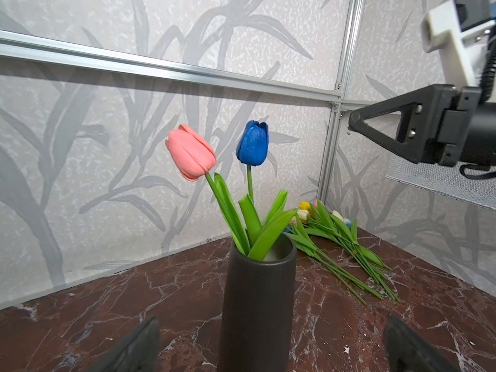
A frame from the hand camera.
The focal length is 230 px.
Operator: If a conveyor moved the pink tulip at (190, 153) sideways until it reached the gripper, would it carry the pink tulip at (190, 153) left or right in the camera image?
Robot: right
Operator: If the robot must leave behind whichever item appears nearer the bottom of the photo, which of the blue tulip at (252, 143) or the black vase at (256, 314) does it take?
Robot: the blue tulip
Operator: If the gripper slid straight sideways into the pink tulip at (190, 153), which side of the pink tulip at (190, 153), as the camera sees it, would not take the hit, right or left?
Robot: left
